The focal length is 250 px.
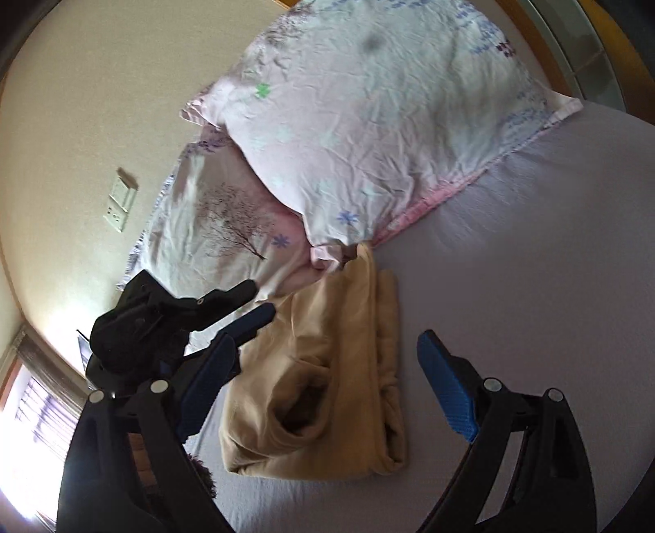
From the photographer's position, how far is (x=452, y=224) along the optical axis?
26.8 cm

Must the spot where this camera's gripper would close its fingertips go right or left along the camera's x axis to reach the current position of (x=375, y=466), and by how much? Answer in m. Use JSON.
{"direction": "right", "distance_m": 0.033}

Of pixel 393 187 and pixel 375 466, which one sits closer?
pixel 375 466

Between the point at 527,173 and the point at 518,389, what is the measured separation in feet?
0.771

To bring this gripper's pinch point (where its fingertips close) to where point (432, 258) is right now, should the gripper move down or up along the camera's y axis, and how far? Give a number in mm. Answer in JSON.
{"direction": "up", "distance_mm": 50}

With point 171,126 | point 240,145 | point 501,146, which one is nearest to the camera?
point 501,146

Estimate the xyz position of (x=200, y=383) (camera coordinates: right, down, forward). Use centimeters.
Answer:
(-4.4, 3.9, 7.4)

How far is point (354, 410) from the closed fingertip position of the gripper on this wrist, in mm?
93

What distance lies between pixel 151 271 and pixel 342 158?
42.1cm

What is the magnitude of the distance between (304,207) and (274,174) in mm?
63

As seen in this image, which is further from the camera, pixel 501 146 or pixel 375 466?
pixel 501 146

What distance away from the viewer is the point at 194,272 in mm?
393

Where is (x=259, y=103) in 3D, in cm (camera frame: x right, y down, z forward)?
(-8.7, -21.3, 26.5)

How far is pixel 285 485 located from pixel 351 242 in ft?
1.044

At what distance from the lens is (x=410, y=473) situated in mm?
128

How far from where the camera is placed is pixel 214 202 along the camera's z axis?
0.357 m

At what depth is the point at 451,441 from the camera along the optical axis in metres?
0.126

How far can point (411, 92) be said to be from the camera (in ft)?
0.681

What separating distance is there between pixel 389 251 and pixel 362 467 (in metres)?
0.262

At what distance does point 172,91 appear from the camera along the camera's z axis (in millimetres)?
339

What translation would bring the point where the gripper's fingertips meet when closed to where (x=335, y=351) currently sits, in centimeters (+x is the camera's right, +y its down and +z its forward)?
(0.7, 4.3, 10.9)

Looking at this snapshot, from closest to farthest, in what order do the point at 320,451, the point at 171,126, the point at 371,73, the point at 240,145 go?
the point at 320,451
the point at 371,73
the point at 240,145
the point at 171,126

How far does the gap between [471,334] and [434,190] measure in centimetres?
20.4

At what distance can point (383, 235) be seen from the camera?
35.0 centimetres

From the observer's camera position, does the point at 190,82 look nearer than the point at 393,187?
No

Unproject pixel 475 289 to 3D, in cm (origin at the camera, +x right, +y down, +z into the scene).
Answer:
(13.0, 1.7, 19.4)

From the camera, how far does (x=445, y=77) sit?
0.619ft
